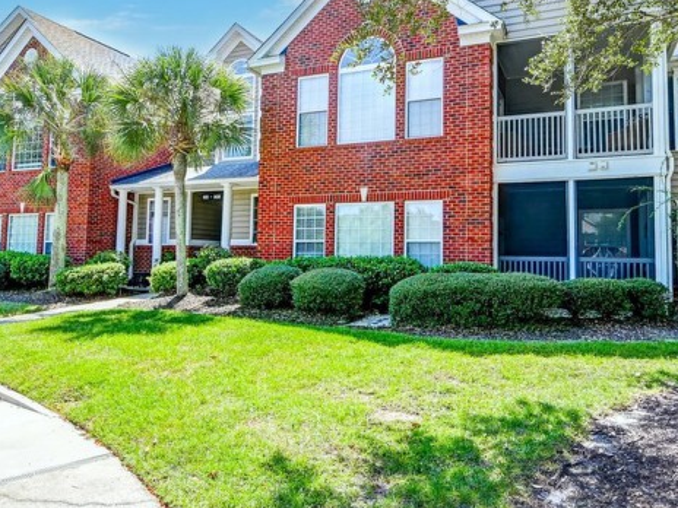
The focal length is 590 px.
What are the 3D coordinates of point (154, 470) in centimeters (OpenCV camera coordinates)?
(-133, 155, 455)

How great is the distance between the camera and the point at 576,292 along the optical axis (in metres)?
10.4

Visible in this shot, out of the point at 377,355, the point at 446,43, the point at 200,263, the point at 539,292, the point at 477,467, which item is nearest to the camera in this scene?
the point at 477,467

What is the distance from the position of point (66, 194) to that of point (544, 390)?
15278 mm

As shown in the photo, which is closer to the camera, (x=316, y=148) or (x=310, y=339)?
(x=310, y=339)

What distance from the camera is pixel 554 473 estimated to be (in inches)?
159

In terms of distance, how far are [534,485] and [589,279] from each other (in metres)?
7.46

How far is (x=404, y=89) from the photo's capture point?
1345cm

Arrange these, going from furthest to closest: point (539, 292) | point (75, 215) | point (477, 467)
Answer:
point (75, 215)
point (539, 292)
point (477, 467)

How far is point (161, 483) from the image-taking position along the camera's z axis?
4313mm

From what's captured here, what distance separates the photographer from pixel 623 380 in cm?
648

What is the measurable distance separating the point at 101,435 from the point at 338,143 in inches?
395

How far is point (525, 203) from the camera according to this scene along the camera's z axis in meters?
16.6

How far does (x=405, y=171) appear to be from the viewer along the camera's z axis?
44.0 ft

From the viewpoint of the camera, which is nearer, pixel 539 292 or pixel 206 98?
pixel 539 292

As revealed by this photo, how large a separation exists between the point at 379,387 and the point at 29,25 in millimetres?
19992

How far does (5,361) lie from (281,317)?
186 inches

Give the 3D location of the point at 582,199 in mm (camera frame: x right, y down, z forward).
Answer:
(6418, -1462, 15183)

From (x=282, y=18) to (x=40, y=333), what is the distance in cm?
931

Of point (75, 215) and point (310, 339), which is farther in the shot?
point (75, 215)

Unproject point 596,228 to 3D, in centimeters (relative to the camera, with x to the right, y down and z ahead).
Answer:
(691, -71, 1548)

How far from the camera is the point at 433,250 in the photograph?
13.3 m

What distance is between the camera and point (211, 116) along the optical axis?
46.0 ft
